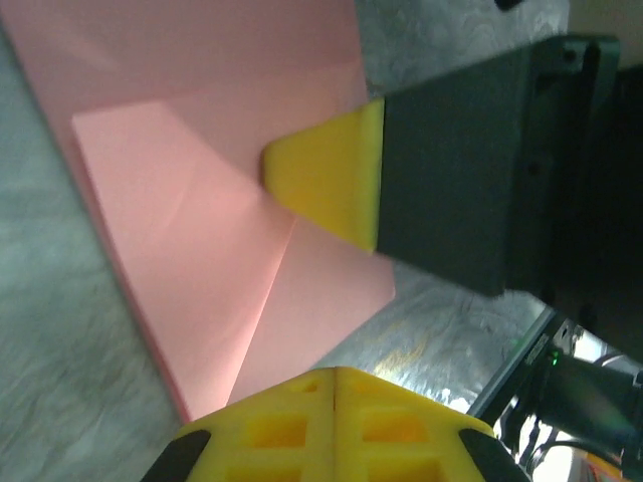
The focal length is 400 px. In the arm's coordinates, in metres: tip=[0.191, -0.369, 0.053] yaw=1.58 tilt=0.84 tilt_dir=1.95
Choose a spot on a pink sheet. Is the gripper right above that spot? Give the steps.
Pink sheet: at (175, 89)
Where the gripper would land: (241, 342)
Error right in the picture ≈ -0.016 m
Error up in the picture ≈ 0.070 m
Picture right, in the arm's axes = (cos(yaw), sin(yaw)) = (cos(1.58), sin(1.58)) = (-0.009, 1.000)
Picture up, in the arm's axes = (-sin(yaw), cos(yaw)) = (-1.000, -0.009)
Move = error right * picture right + error up * picture up = -0.016 * (-0.009, 1.000) + 0.070 * (-1.000, -0.009) = (-0.070, -0.017) m
New position = tip + move = (0.191, -0.369) + (-0.070, -0.017) = (0.121, -0.386) m
Distance to move = sqrt((-0.070)^2 + (-0.017)^2) = 0.072 m
Lined up (within 0.02 m)? 0.072 >= 0.02, so no
